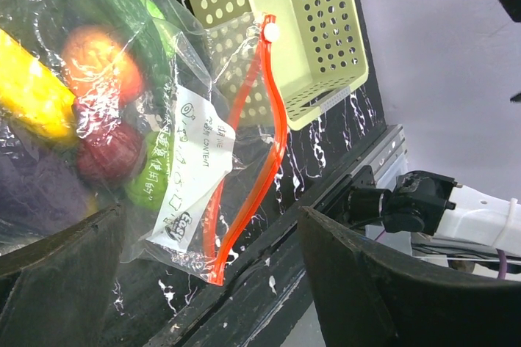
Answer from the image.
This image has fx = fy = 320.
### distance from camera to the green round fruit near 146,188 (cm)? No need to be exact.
The camera is 22 cm from the green round fruit near 146,188.

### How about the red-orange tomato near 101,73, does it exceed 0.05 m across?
yes

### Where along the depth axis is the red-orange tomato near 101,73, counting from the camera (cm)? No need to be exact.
It's roughly 22 cm from the lens.

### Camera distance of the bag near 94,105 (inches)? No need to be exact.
8 in from the camera.

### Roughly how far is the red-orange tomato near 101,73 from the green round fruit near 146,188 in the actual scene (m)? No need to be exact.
They're about 0.08 m apart.

